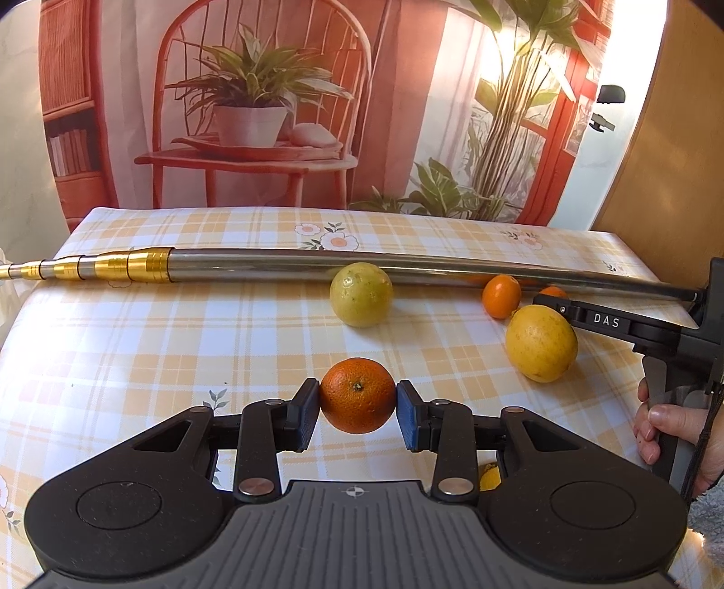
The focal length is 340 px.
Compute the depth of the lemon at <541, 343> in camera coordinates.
20.4 cm
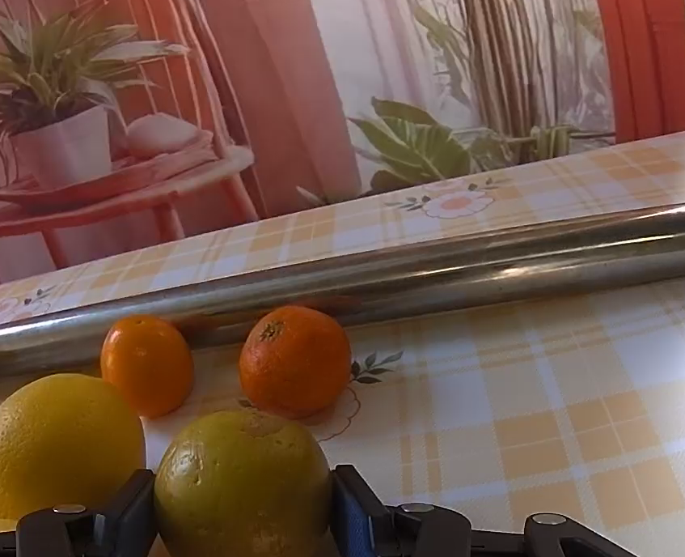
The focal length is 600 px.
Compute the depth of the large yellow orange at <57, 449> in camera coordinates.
15.7 cm
